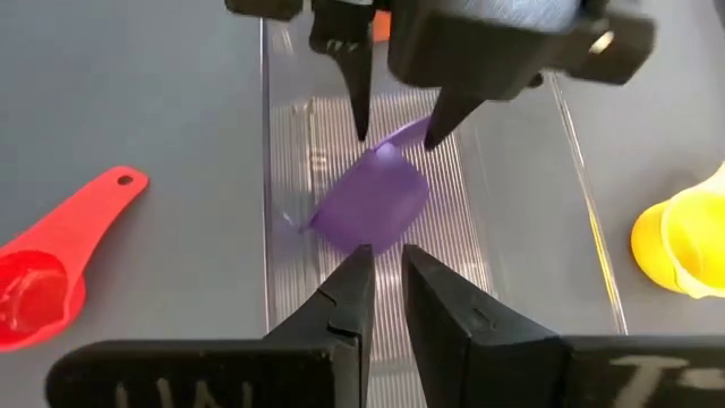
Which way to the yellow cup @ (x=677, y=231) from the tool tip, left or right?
For the yellow cup @ (x=677, y=231), it's right.

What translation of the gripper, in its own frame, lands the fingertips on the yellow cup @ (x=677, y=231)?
It's 22.3 centimetres right, 5.8 centimetres down and 14.9 centimetres forward.

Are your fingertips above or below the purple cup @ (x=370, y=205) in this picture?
In the picture, the fingertips are below the purple cup @ (x=370, y=205).

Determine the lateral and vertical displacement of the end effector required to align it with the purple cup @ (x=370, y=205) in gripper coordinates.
The in-plane displacement from the gripper axis to the purple cup @ (x=370, y=205) amounts to 0.5 centimetres left and 2.3 centimetres down.

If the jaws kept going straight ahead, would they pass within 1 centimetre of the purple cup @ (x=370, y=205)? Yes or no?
No

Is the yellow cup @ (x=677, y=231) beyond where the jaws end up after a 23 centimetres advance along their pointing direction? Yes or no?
No

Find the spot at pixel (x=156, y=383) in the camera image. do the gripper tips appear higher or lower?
In the camera image, the gripper tips appear higher than the spot at pixel (x=156, y=383).

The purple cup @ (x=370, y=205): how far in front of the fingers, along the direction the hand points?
Roughly 11.1 centimetres.

